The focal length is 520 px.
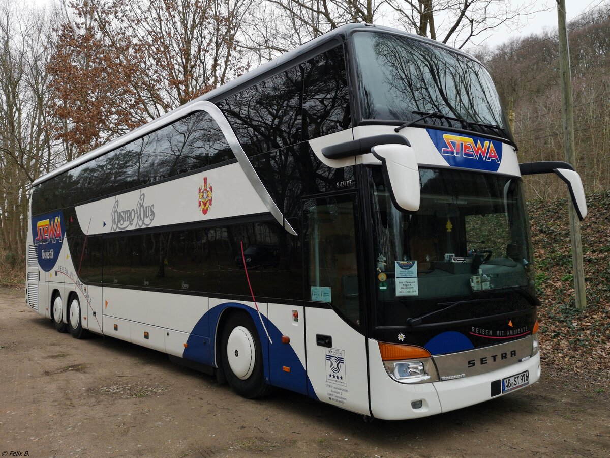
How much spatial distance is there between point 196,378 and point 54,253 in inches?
285

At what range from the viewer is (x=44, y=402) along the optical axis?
671 cm

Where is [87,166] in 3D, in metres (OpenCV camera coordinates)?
(-4.84, -1.39, 11.50)

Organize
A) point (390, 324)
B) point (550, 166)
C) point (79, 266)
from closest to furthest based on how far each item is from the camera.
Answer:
point (390, 324)
point (550, 166)
point (79, 266)

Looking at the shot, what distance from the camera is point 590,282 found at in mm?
10453

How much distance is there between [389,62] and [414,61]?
36 cm

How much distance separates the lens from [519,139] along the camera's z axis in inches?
909

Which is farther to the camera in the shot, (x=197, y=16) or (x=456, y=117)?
(x=197, y=16)

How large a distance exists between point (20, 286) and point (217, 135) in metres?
24.8

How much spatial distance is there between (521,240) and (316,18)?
1157cm

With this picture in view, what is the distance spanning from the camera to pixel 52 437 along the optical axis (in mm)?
5391

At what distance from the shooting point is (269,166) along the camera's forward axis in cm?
614

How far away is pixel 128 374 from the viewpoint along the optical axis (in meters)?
8.38

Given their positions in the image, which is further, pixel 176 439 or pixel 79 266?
pixel 79 266

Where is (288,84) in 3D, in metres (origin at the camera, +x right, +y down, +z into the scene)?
(-0.19, -1.69, 6.04)

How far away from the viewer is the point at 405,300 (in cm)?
471

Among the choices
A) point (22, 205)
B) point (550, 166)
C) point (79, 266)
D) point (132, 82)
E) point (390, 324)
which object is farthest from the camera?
point (22, 205)

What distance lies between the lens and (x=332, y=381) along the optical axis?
5168 mm

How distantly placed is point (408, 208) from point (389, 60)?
2015mm

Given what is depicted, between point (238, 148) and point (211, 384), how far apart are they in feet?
11.4

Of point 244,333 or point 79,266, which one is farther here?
point 79,266

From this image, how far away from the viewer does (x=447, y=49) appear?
6.02m

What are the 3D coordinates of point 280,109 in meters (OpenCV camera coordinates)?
(-0.29, -1.42, 6.11)
